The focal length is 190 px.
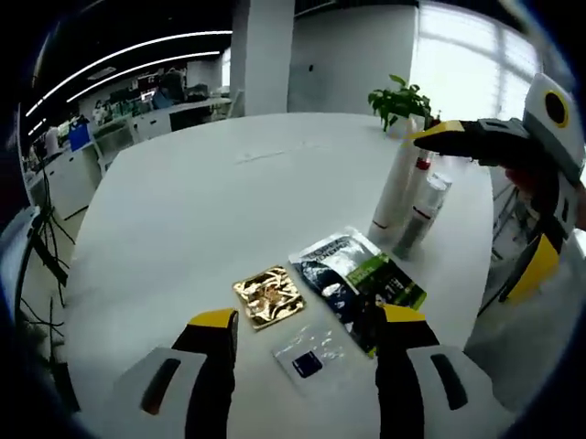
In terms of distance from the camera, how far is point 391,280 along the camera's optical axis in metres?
0.217

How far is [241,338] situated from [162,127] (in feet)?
7.397

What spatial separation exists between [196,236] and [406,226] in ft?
0.965

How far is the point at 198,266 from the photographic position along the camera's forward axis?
0.720 ft

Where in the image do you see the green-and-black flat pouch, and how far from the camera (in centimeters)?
[359, 282], 21.5 centimeters

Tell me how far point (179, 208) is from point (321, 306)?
11.31 inches

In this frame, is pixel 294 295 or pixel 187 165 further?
pixel 187 165

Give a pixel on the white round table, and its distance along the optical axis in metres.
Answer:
(183, 201), 0.321 metres

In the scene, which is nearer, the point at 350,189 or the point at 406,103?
the point at 350,189

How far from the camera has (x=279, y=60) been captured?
2135mm

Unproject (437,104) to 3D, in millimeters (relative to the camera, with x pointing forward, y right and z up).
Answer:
(1548, 1679, 1372)

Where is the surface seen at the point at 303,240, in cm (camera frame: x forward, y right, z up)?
(26.8, 0.9, -3.0)

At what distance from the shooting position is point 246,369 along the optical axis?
0.441 ft

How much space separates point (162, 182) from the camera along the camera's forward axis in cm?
37.3

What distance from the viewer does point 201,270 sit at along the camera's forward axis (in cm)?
21.6

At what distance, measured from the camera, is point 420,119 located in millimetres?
169

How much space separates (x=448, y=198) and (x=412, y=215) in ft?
1.135

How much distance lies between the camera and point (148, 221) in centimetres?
27.1

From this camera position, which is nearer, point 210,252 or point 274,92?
point 210,252
